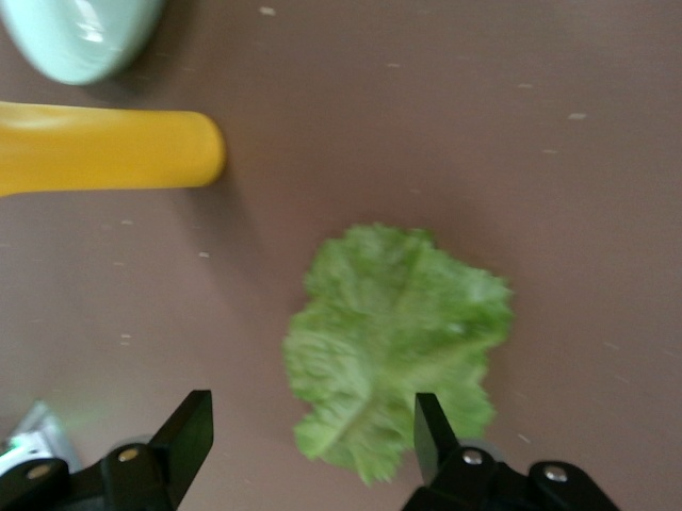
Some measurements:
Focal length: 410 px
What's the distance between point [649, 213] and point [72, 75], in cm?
35.5 cm.
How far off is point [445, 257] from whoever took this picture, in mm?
190 mm.
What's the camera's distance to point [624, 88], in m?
0.148 m.
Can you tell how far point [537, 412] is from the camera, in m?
0.189 m.
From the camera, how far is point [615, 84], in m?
0.149 m.
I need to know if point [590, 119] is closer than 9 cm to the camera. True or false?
False.
